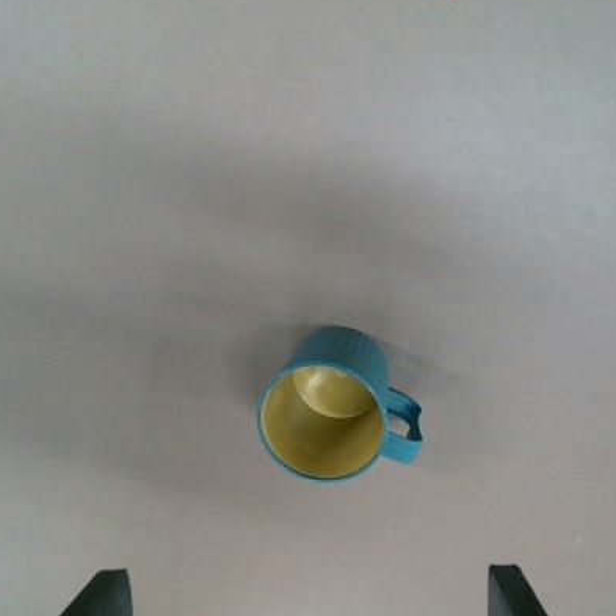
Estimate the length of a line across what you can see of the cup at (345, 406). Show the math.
Physical size ≈ 9.4 cm
Edges: (272, 455), (390, 377)
Apparent size = √((390 − 272)² + (455 − 377)²) = 141 px
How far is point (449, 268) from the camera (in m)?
0.43
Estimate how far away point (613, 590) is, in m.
0.49
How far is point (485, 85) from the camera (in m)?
0.39
